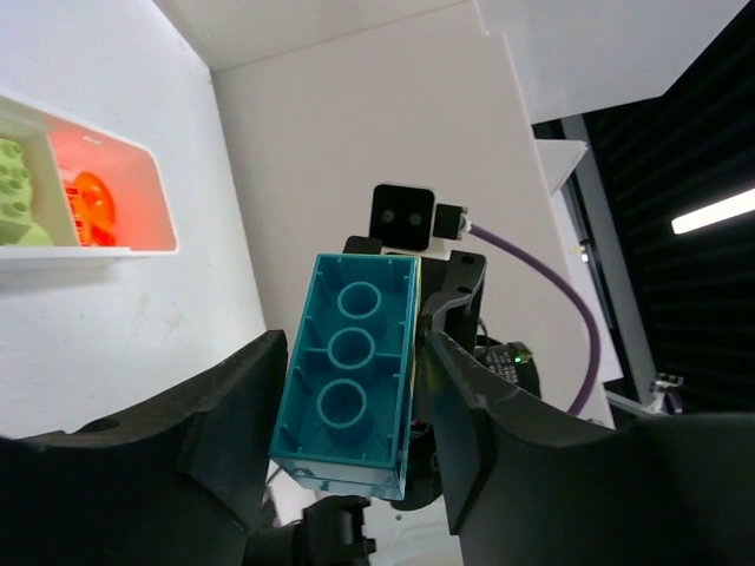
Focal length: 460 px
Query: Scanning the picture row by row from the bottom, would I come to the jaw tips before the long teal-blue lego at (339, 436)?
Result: No
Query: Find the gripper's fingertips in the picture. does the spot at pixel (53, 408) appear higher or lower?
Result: Lower
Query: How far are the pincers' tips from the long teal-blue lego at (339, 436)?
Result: Approximately 4.3 cm
